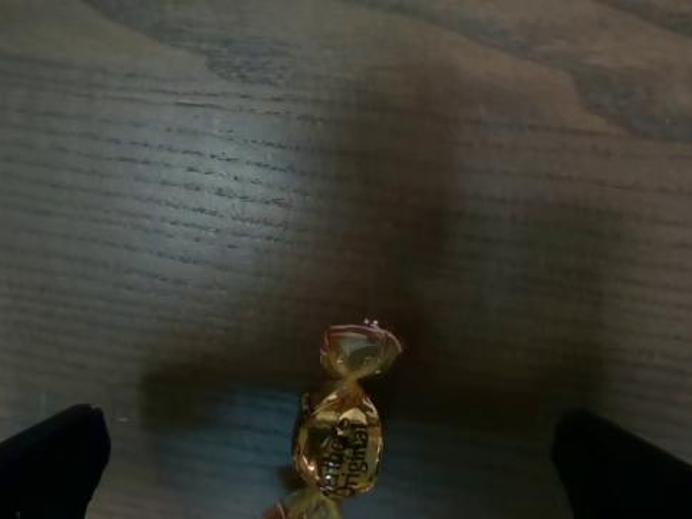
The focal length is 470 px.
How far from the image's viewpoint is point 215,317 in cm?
11.1

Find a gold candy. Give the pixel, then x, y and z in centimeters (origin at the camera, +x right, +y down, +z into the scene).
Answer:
(340, 430), at (-0.1, 3.7, 10.1)

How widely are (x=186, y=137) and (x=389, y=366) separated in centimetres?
6.9

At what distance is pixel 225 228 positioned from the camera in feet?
0.356

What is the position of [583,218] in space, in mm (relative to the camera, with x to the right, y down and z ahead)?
(54, -9, 107)

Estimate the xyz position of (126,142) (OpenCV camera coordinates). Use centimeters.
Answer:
(-5.0, -2.7, 10.6)

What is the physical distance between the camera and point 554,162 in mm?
105

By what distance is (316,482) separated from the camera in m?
0.102

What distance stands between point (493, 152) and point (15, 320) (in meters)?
0.119

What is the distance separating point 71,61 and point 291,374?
0.087 meters

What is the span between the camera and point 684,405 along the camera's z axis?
112 millimetres

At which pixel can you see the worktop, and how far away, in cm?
(170,172), 10.7 cm

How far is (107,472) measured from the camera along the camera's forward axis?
0.382ft

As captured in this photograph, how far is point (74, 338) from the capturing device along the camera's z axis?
0.112m

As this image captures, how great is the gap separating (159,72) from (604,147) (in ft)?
0.328

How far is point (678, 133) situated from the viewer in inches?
4.10
